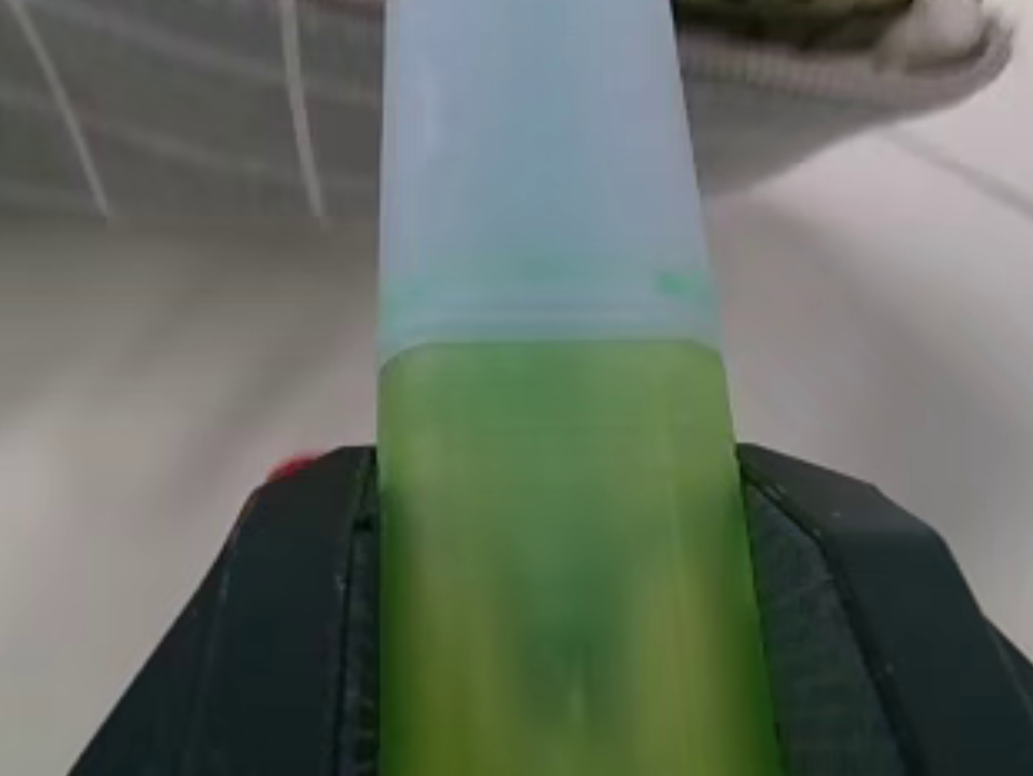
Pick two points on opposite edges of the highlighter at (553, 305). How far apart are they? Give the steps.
True size ≈ 2.4 cm
Edge pixels: (380, 307), (713, 304)
Size in the image = √((713 − 380)² + (307 − 304)²) = 333 px
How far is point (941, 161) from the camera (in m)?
0.289
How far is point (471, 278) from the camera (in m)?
0.097
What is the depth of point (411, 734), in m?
0.080
